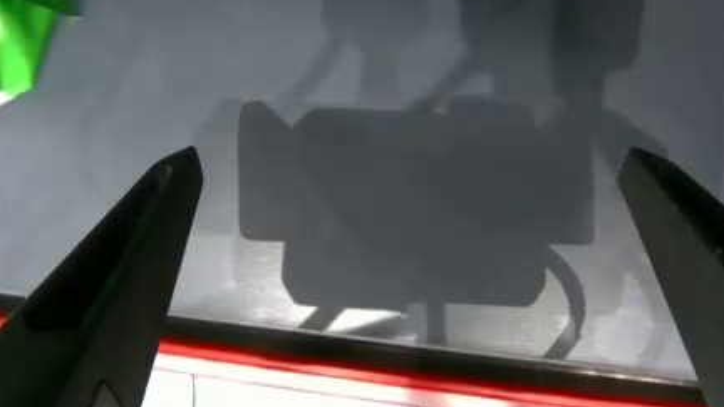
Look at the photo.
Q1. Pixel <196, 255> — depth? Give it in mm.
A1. roughly 166 millimeters

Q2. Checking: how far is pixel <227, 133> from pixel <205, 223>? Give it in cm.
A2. roughly 2.8 centimeters

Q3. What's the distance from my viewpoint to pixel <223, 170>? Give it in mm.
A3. roughly 163 millimeters

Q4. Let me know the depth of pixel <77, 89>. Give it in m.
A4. roughly 0.166 meters

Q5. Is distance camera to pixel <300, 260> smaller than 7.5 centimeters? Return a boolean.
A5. false

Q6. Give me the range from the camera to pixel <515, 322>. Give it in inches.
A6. roughly 6.3 inches

